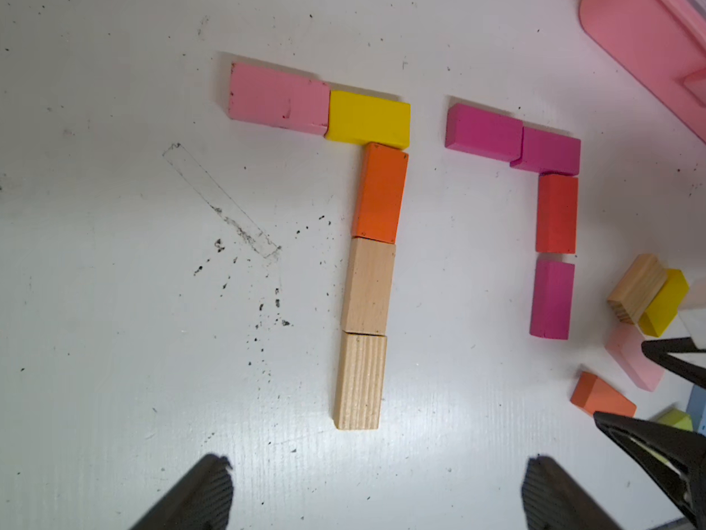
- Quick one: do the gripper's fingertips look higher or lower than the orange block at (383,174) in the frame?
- lower
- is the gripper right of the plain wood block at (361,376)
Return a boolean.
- true
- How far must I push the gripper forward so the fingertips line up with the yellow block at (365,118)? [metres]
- about 0.201 m
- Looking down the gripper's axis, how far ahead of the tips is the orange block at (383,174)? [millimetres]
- about 190 mm
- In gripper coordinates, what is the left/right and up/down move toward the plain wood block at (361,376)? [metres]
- left: 0.012 m, down: 0.091 m
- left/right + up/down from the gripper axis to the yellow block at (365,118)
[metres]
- left: 0.010 m, up: 0.054 m
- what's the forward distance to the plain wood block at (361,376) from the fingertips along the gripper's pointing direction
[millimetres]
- about 130 mm
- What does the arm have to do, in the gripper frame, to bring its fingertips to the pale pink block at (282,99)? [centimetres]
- left: 6.0 cm, up: 6.6 cm, forward: 18.6 cm
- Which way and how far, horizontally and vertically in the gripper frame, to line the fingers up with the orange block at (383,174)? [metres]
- right: 0.003 m, up: 0.021 m
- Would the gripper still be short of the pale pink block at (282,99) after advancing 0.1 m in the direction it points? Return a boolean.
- true
